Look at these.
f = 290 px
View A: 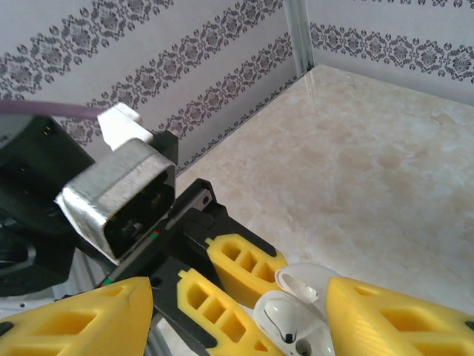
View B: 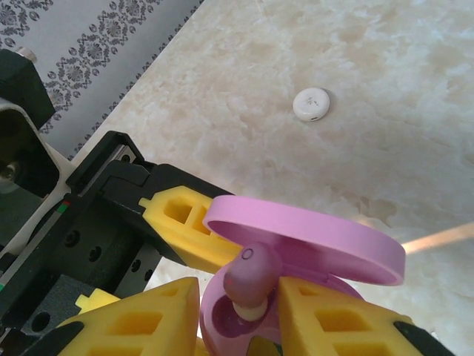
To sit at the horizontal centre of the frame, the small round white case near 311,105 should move left.
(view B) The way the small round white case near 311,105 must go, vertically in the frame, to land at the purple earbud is down.
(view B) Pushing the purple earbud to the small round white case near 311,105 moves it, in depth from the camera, farther
